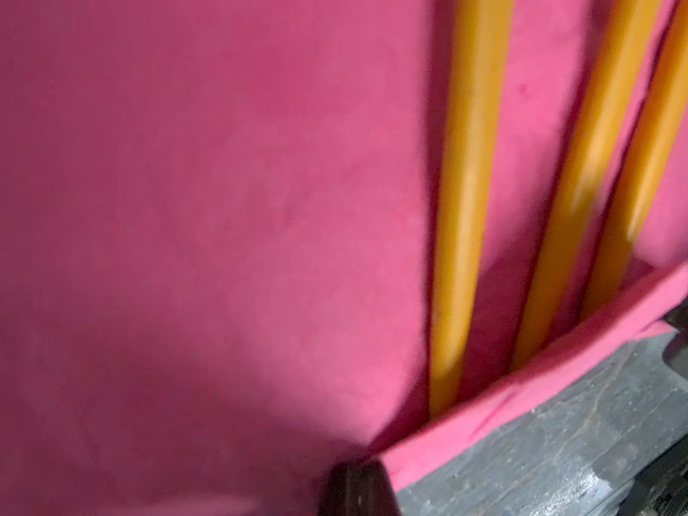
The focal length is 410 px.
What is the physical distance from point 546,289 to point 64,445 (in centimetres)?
8.8

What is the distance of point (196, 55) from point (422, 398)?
0.074 m

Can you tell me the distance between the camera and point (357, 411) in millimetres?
82

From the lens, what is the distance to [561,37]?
0.199 ft

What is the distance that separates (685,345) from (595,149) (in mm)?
74

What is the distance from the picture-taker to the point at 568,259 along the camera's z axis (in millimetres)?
84

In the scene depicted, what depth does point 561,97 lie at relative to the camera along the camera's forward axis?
67 mm

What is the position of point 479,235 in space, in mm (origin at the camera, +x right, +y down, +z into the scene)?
(22, -3, 66)

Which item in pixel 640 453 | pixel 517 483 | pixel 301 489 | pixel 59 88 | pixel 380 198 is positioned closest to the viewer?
pixel 59 88

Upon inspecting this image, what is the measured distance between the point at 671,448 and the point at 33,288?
382 millimetres

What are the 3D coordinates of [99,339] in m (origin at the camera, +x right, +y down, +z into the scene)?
(-0.030, 0.009, 0.052)

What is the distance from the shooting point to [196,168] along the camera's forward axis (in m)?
0.047

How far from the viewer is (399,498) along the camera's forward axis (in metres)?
0.116

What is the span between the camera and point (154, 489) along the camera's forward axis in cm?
6.7

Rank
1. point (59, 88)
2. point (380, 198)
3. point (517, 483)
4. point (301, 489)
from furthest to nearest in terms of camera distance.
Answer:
point (517, 483)
point (301, 489)
point (380, 198)
point (59, 88)

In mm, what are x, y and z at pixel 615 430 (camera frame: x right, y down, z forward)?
(129, 76, 192)

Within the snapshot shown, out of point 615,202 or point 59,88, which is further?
point 615,202

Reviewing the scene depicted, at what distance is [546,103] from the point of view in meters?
0.066

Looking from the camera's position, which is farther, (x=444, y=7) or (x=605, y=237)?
(x=605, y=237)

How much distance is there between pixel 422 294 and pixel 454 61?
0.038m

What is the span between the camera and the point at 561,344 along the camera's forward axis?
96 mm

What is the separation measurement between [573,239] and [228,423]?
7.2cm

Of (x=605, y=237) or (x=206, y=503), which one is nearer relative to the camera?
(x=206, y=503)
